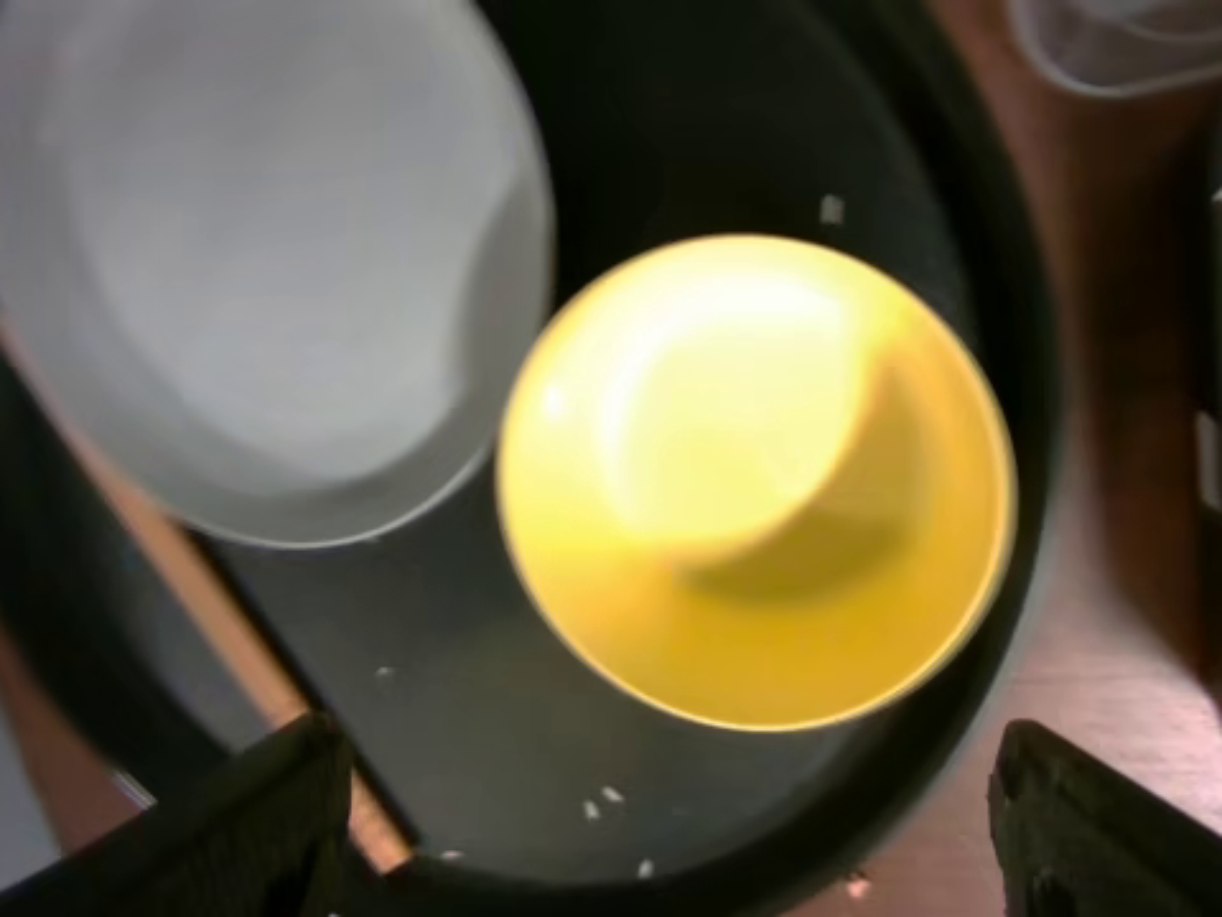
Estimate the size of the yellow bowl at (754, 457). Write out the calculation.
Real size ≈ 12.1 cm
Edge pixels: (512, 402), (1003, 565)
Apparent size = √((1003 - 512)² + (565 - 402)²) = 517 px
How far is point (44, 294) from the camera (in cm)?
26.3
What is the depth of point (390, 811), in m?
0.30
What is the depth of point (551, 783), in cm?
28.4
